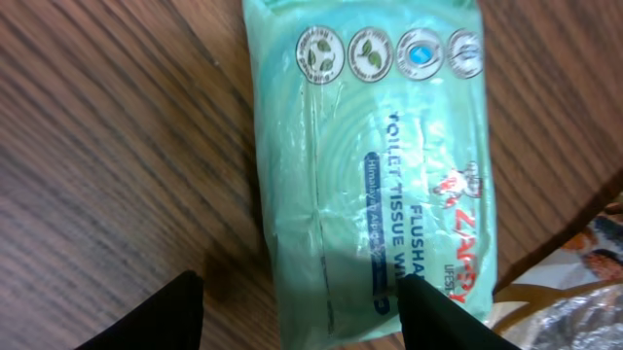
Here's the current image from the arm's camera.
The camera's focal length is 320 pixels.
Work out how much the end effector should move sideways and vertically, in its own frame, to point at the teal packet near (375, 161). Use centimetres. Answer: Right: 1.9 centimetres / up: 3.7 centimetres.
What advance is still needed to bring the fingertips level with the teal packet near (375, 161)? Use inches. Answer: Approximately 0.4 inches.
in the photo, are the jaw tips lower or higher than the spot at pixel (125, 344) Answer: Higher.
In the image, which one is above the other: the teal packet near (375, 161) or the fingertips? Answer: The teal packet near (375, 161).
